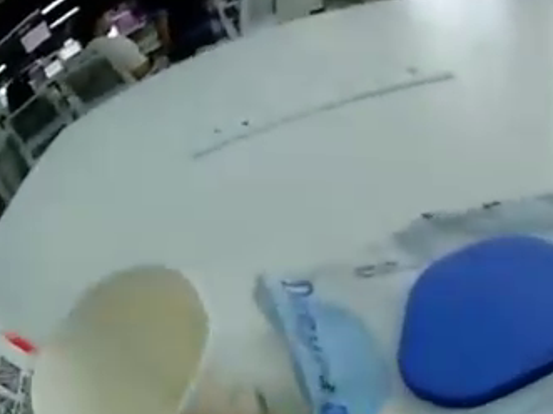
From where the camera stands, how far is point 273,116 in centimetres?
37.2

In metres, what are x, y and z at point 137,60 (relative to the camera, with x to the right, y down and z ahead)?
(-0.821, -0.900, 1.877)

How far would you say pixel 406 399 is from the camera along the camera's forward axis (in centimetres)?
11.3

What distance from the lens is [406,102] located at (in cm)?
31.4

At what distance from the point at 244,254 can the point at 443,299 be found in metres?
0.127

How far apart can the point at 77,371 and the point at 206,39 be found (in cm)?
217.1

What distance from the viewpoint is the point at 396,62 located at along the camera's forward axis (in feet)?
1.338

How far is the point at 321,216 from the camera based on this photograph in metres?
0.227

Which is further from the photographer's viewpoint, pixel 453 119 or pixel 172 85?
pixel 172 85

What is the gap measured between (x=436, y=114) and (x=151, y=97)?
0.558 metres

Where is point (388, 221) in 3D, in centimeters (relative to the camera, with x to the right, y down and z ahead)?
(6.7, 0.7, 20.5)

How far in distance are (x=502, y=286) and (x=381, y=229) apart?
0.083m

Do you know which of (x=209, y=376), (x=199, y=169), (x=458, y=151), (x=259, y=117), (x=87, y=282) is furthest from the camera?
(x=259, y=117)

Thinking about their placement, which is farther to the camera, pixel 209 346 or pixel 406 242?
pixel 406 242

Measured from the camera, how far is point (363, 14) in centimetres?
71.2

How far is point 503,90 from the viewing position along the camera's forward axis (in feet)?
0.965

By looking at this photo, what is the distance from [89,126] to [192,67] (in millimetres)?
268

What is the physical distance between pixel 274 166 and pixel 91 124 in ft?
2.084

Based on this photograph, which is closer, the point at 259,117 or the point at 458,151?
the point at 458,151

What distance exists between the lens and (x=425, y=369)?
0.116 m

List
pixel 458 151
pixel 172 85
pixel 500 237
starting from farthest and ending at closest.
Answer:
pixel 172 85
pixel 458 151
pixel 500 237

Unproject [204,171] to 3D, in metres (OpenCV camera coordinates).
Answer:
(-0.067, -0.035, 0.327)

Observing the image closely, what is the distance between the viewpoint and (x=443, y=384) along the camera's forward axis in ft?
0.360
